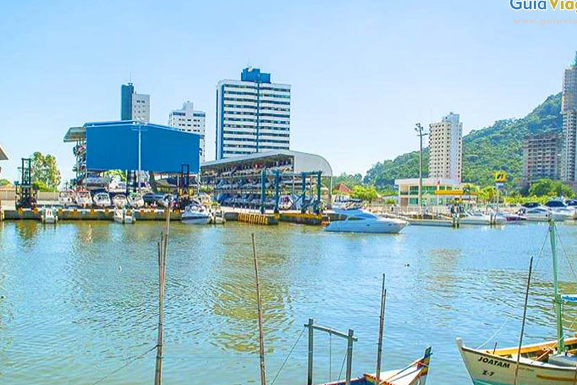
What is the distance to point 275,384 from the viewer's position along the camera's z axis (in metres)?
16.4

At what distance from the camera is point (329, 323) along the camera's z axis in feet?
78.9

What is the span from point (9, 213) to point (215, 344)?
216 ft

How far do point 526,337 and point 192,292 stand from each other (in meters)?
15.6

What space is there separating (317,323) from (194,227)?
180 ft

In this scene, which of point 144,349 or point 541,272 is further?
point 541,272

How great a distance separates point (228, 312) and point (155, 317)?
3.22 metres

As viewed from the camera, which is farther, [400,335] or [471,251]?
[471,251]

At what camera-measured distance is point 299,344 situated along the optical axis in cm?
2041

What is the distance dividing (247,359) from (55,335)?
7036 mm

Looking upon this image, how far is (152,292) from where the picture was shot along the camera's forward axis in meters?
29.3

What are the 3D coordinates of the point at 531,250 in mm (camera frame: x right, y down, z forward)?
(23172, 5600, 57847)

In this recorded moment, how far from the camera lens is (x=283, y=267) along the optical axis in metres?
40.0

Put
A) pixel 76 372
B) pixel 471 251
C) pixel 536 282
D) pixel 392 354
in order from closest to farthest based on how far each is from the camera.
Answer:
pixel 76 372 → pixel 392 354 → pixel 536 282 → pixel 471 251

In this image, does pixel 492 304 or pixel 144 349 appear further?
pixel 492 304

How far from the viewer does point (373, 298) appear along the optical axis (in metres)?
29.7

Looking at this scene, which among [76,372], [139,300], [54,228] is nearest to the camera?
[76,372]

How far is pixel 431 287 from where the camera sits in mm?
34128

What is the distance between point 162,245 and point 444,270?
1269 inches

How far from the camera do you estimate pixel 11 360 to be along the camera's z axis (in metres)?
17.7

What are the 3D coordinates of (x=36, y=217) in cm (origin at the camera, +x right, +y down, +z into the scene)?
(-3212, 329, 7681)

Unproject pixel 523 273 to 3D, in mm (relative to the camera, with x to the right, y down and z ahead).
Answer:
(15911, 5480, 40955)

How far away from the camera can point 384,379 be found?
46.8ft
